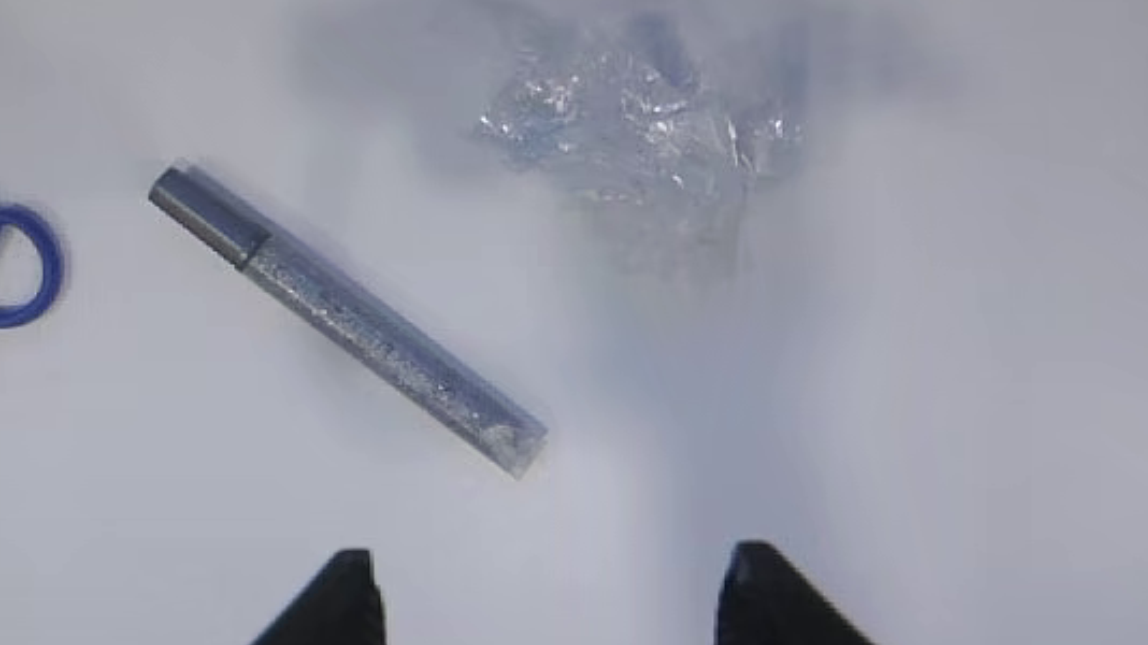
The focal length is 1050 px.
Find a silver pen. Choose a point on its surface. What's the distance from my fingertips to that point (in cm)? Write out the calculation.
Where the fingertips would meet: at (543, 577), depth ~ 12.1 cm
Silver pen: at (256, 246), depth ~ 29.4 cm
Ahead = object depth - fingertip depth = 29.4 - 12.1 = 17.3 cm
Right of the fingertips ~ -8.1 cm
Down from the fingertips ~ -5.6 cm
Straight-line distance = sqrt(ahead**2 + right**2 + down**2) = sqrt(17.3**2 + (-8.1)**2 + (-5.6)**2) = 19.9 cm
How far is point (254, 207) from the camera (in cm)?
30.3
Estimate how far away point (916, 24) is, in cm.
29.1
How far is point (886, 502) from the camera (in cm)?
31.2
